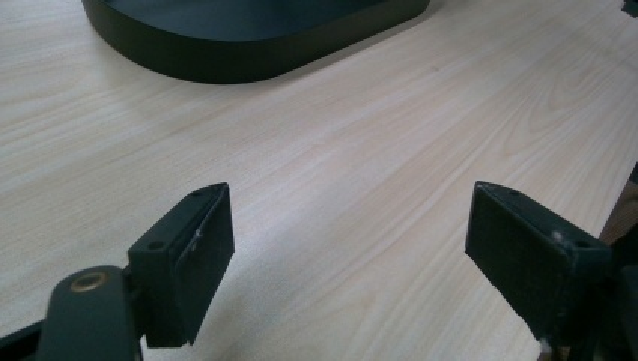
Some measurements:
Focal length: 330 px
> Checking: how far is the point at (497, 309) from my camera right now (centimeters)? Just the number.
15.2
> Please report the distance between the lens and the point at (470, 336). (Unit: centimeters) Just the number.
14.2
> Depth of the point at (236, 310) from the viewer (centimeters)? Just the number.
12.7
> Of the point at (404, 325) and the point at (143, 128), which has the smaller depth?
point at (404, 325)
> Camera distance of the point at (503, 151) (centimeters)? Just the number.
21.3
> Please tell me the depth of the point at (301, 14) as seen from the camera. (Unit: centimeters) Just the number.
19.6
